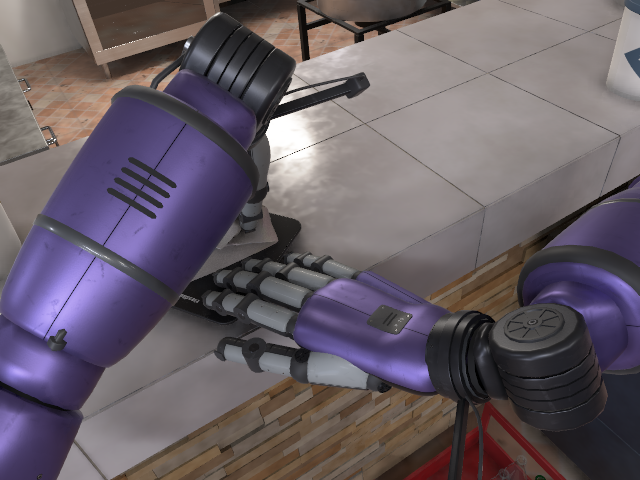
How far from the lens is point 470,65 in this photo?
47.43 inches

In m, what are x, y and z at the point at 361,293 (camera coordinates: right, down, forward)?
(0.047, 0.061, 0.607)

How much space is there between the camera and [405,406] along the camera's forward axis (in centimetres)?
143.5

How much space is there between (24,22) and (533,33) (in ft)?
12.749

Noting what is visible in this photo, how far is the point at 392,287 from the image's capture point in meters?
0.623

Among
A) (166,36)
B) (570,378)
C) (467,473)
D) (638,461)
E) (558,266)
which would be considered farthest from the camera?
(166,36)

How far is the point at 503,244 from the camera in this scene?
3.115ft

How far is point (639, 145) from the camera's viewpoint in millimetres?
1023

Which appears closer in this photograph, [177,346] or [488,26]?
[177,346]

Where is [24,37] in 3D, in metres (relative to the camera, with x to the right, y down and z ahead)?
(-2.184, -1.497, 3.956)

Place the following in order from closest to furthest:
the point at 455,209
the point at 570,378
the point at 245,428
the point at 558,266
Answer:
the point at 570,378 < the point at 558,266 < the point at 455,209 < the point at 245,428

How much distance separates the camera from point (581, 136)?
97.0 centimetres

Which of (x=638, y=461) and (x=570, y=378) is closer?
(x=570, y=378)

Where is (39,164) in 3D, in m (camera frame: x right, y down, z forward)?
(-0.545, -0.147, 1.040)

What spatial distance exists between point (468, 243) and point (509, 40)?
2.179ft

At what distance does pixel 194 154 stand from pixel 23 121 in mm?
1649

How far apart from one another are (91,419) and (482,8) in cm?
136.0

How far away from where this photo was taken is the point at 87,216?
38.1 centimetres

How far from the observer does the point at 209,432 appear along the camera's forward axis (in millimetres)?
993

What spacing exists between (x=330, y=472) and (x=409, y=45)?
110.7cm

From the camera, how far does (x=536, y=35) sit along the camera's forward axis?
1.292 metres

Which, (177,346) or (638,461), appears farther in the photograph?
(638,461)

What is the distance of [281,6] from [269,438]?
4.164 meters
